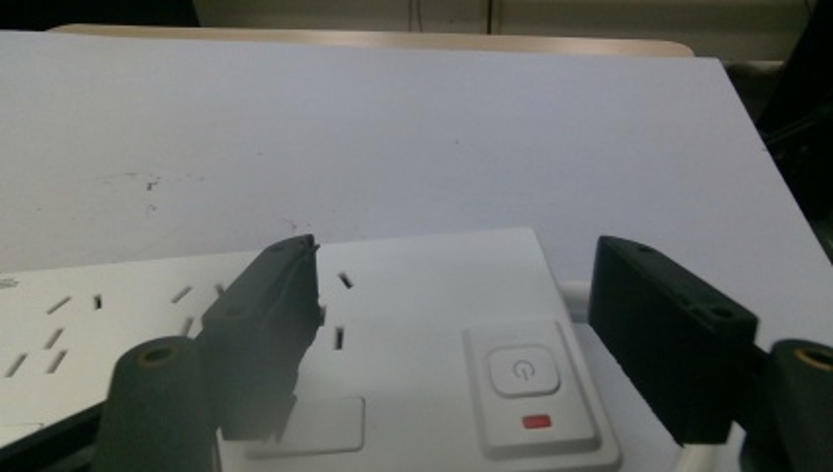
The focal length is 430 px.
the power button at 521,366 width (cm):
2
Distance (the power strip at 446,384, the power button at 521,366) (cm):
2
